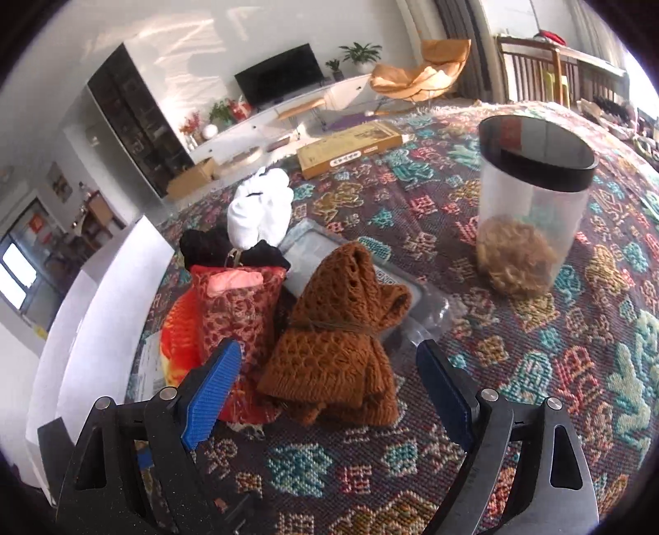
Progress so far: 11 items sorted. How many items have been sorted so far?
So far, 11 items have been sorted.
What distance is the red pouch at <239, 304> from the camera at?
0.180 m.
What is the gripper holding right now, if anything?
Nothing; its jaws are open.
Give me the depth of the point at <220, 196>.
0.495 m.
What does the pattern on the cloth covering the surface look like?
It has a dark background with woven-looking motifs in red, teal, tan and pale green.
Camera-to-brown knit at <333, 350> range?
0.126 m.
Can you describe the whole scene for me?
A room with white walls is seen over a surface covered by a colourful patterned cloth, with bundled fabric items, a clear container and a yellow box on it. Behind it are a dark screen, some plants and a tan chair. Two black gripper fingers reach in from the bottom of the view.
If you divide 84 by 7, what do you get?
Dividing 84 by 7 gives 12.
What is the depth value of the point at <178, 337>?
0.202 m.
